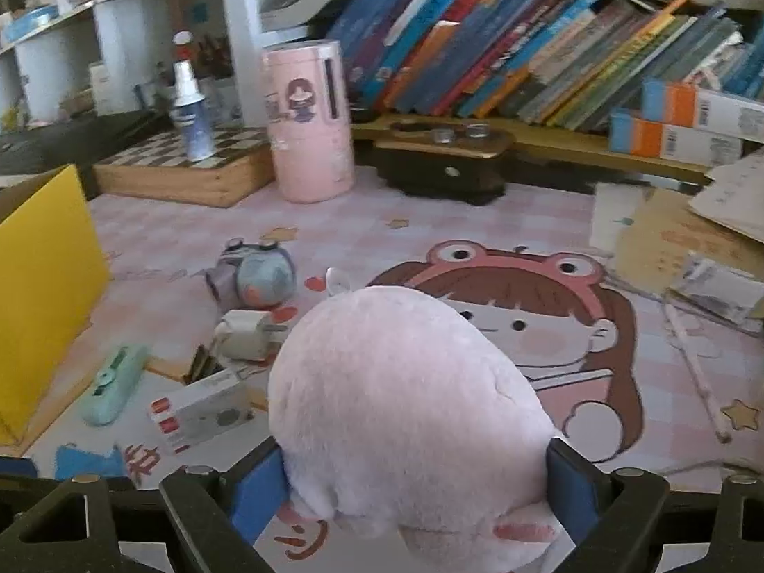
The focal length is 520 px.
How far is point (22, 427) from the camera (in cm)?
26.8
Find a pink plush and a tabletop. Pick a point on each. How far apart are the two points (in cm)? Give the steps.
Pink plush: at (404, 410), depth ≈ 12.1 cm
Tabletop: at (432, 223), depth ≈ 45.6 cm
Difference across the image ≈ 11.1 cm
Depth difference = 45.6 - 12.1 = 33.5 cm
Total distance = sqrt(difference across the image^2 + depth difference^2) = sqrt(11.1^2 + 33.5^2) = 35.3 cm
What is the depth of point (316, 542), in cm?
21.6
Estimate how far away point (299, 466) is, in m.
0.124
